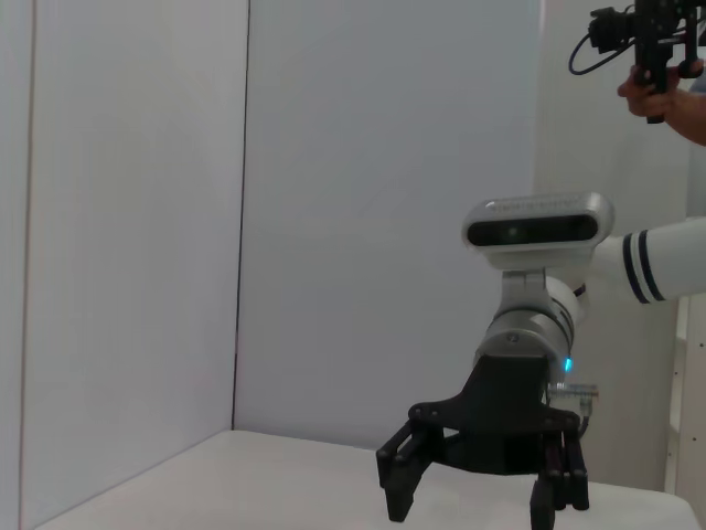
Question: I want to know how far pixel (648,212) is from the camera. I need it in centimeters. Number only.
Answer: 149.5

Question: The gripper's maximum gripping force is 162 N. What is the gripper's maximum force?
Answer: 162 N

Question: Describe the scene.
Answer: A white robot arm with a black two-fingered gripper and a silver camera mounted on it hangs over an empty white surface. Plain pale panels stand behind and to the left. At the top right, a person's hand holds a black device.

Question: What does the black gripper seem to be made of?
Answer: It looks like it is made of black plastic or coated metal.

Question: I want to know how far the point @ (255,486) is from the camera. I need it in centimeters. Number only.
Answer: 75.1

Question: Quick one: pixel (125,335) or pixel (259,413), which is farther out from the camera?
Answer: pixel (259,413)

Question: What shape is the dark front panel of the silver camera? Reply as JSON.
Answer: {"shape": "rounded rectangle"}

